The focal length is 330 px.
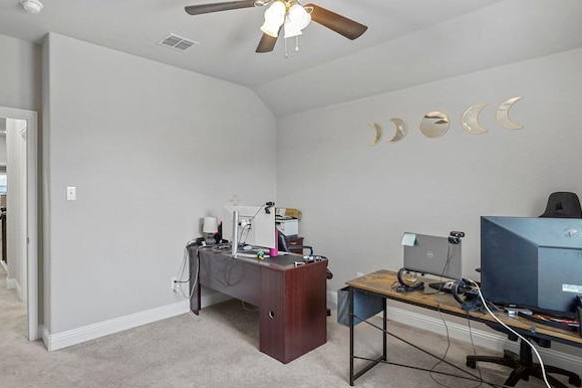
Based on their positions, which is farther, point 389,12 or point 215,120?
point 215,120

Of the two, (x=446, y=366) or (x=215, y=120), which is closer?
(x=446, y=366)

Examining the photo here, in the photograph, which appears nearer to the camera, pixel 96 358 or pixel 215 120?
pixel 96 358

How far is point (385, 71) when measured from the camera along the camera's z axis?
3255 millimetres

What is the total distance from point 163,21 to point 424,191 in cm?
276

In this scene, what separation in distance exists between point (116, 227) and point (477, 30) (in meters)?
3.54

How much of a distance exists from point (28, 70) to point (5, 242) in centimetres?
422

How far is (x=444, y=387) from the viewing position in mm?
2294

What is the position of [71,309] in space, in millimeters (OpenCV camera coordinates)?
(-1947, 1020, 2886)

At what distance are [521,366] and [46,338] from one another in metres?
3.74

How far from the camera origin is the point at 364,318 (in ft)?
7.91

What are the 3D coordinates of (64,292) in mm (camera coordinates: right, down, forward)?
(-1990, 860, 2858)

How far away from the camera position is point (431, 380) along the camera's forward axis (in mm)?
2377

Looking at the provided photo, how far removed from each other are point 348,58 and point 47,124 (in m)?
2.80

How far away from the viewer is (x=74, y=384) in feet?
7.48

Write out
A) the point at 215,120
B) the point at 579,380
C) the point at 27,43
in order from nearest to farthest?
the point at 579,380
the point at 27,43
the point at 215,120

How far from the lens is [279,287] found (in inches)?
103

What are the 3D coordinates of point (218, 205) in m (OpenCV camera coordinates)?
(-0.89, 0.14, 3.99)

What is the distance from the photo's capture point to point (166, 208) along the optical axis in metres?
3.52

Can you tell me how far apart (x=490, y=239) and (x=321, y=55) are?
231 centimetres

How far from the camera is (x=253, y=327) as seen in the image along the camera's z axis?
330 centimetres

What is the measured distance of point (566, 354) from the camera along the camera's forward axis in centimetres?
249

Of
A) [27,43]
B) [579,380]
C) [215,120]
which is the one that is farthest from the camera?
[215,120]
